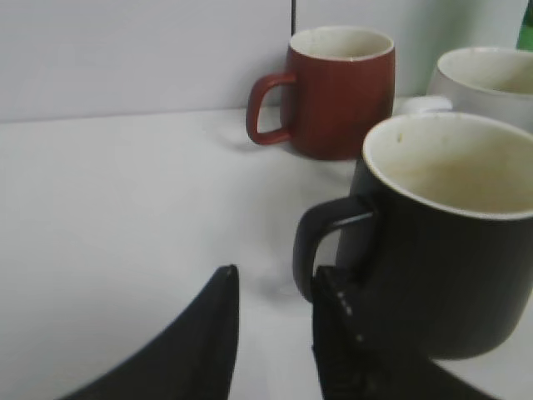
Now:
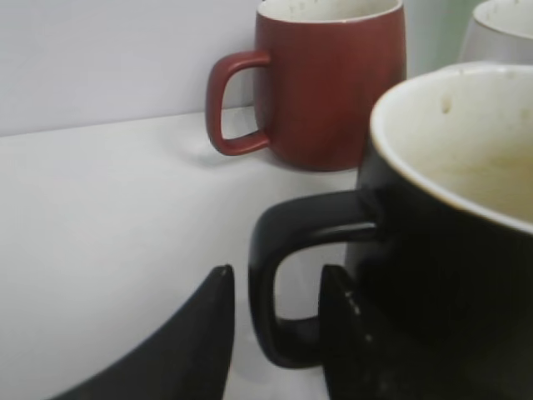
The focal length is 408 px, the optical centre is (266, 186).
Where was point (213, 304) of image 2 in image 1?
on the gripper
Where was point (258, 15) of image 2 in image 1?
[289, 47]
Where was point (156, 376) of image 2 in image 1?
on the gripper
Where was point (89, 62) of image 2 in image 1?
[155, 65]
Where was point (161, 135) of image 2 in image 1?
[207, 125]
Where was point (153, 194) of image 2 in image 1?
[206, 170]
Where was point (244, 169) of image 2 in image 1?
[271, 156]
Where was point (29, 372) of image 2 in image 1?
[141, 272]
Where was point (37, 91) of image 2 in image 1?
[114, 85]
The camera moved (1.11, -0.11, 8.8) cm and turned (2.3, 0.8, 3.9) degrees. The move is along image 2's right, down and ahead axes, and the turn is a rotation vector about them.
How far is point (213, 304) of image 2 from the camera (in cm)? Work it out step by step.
In image 1: it moves with the camera, so can't triangulate
Estimated depth ≈ 9.2 cm
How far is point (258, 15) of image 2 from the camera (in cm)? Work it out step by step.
In image 1: (289, 47)
Lens distortion: small
With the camera's turn undone = (289, 47) rotated by (-2.3, -0.8, -3.9) degrees = (274, 64)
Disparity in y = 64 − 15 = 49 px
Pixels from centre = 64 − 186 = -122 px
Depth = (focal length × move down − pixels from centre × move ahead) ÷ disparity = (408 × (-0.11) − (-122) × 8.8) ÷ 49 = (-44.88 − (-1073.6)) ÷ 49 = 1028.72 ÷ 49 = 21.0 cm
